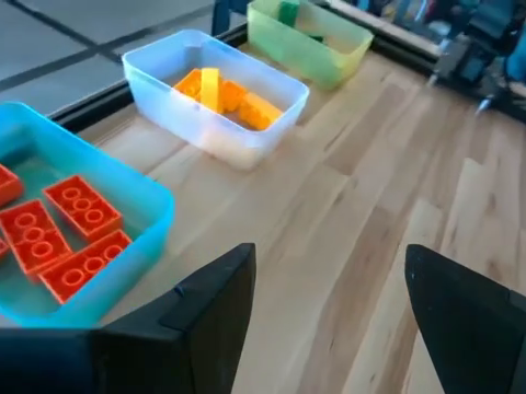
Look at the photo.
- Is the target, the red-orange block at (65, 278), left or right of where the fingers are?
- Left.
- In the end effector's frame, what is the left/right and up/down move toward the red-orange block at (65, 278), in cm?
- 18.3 cm left and 8.4 cm down.
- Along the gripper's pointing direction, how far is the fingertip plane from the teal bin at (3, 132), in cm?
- ~21.3 cm.
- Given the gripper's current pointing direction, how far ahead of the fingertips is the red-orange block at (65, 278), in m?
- ~0.122 m.
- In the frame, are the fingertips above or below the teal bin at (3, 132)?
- Below.
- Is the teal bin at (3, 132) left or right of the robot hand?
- Left.
